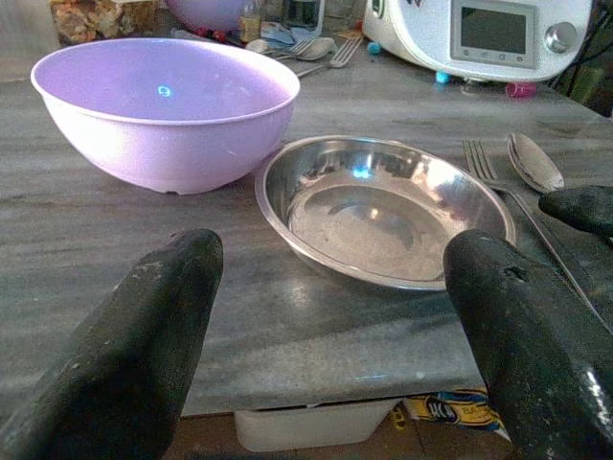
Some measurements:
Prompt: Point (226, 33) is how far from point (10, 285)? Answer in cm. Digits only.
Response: 43.4

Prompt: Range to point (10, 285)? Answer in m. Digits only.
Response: 0.164

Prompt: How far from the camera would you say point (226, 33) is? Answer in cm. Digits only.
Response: 49.8

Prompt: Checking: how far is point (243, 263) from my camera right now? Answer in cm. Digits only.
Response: 19.3

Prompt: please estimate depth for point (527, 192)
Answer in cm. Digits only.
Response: 29.5

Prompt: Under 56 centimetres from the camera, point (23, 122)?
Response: yes

